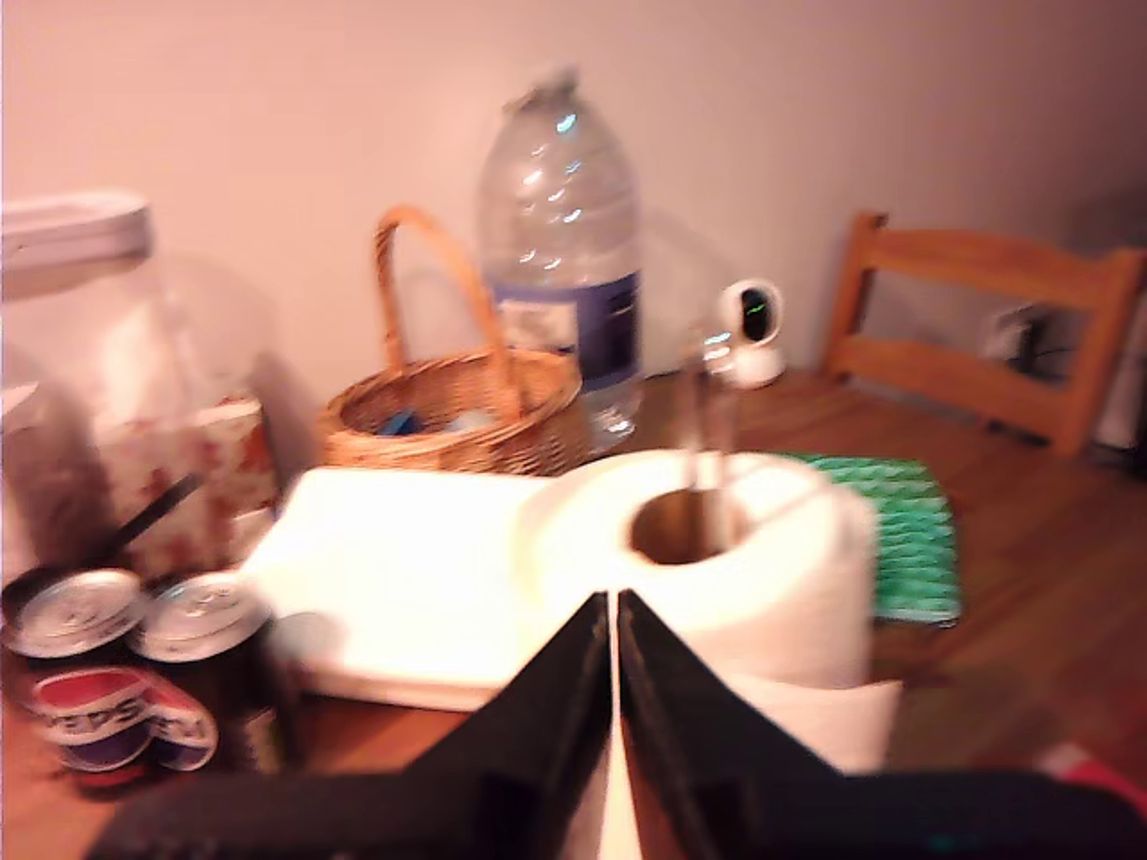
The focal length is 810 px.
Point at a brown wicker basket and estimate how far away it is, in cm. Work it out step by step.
Location: (540, 434)
Edges: (451, 469), (462, 251)
Apparent size = √((462 − 451)² + (469 − 251)²) = 218 px
True size ≈ 15.0 cm
Distance from the camera = focal length × true size / apparent size = 810 × 15.0 / 218 = 55.7 cm
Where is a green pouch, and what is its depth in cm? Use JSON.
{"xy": [918, 590], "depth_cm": 54.5}
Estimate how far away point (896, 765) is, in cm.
44.1
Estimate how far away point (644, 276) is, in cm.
91.4
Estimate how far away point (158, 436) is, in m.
0.588
